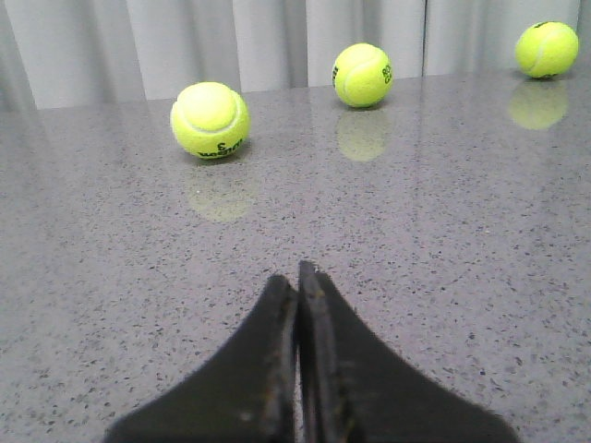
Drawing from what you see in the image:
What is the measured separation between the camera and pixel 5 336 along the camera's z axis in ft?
0.764

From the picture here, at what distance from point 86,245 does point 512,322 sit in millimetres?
261

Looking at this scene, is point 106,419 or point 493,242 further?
point 493,242

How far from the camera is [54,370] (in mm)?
208

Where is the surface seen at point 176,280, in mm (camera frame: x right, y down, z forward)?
(-69, 45, 260)

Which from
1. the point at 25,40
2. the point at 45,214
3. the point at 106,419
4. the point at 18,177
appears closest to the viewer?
the point at 106,419

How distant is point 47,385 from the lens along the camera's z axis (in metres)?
0.201

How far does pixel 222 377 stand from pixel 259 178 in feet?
1.032

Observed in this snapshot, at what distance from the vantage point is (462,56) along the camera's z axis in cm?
63.3

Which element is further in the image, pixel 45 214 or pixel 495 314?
pixel 45 214

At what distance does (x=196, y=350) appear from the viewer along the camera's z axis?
0.210m

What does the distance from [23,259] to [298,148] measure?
24.3 centimetres

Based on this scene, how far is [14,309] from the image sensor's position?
0.829ft

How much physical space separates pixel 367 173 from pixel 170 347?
0.212m

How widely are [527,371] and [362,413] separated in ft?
0.503

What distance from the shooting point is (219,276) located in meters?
0.260

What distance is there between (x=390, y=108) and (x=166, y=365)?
399 millimetres

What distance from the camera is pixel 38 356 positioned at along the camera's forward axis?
0.713 ft

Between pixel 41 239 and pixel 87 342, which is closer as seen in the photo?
pixel 87 342

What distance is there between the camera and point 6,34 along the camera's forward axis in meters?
0.616

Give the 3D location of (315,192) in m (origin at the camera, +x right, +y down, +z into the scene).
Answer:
(0.015, -0.007, 0.347)

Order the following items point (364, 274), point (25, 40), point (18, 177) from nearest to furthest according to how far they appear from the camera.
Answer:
point (364, 274) → point (18, 177) → point (25, 40)

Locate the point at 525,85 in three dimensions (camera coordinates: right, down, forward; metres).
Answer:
(0.270, -0.136, 0.537)
